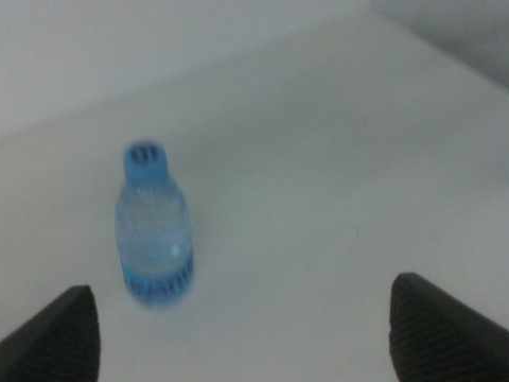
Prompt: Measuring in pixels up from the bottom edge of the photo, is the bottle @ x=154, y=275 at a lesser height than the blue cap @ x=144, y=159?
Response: Yes.

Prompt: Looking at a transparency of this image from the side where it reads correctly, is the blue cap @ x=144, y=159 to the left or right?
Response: Left.

